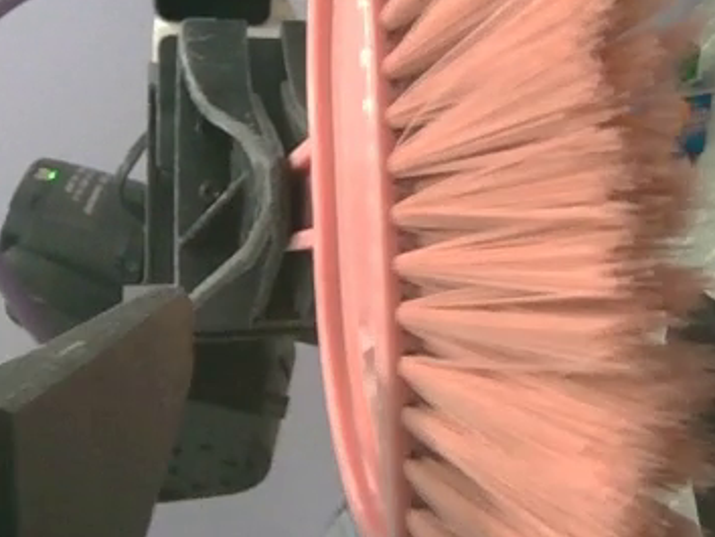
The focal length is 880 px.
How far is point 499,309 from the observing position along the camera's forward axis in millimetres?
94

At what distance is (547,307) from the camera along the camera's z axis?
83 mm

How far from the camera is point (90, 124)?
0.732 metres

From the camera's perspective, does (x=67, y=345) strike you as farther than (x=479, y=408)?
Yes

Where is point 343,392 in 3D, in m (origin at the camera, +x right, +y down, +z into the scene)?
(-0.002, 0.020, 0.151)

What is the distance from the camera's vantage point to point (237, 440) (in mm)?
389

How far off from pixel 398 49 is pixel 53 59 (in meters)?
0.666

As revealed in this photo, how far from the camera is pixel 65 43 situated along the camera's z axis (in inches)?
28.12

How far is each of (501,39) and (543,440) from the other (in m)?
0.039

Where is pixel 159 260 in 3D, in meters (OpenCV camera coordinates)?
(-0.061, -0.003, 0.286)

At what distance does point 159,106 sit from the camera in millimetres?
284

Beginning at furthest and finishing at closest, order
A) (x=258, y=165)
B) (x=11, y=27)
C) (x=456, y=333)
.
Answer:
(x=11, y=27) > (x=258, y=165) > (x=456, y=333)

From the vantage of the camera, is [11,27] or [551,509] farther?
[11,27]

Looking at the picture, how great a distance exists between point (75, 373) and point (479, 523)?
5.1cm

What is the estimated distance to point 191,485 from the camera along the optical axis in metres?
0.402

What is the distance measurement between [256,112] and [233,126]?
1.0 centimetres

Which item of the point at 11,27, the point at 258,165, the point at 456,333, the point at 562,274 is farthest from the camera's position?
the point at 11,27

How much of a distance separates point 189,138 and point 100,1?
1.622 feet

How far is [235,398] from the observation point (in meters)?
0.379

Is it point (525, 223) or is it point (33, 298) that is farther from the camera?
point (33, 298)

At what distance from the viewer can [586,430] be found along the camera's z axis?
75mm

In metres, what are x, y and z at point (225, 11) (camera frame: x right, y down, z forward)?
(-0.047, -0.093, 0.317)
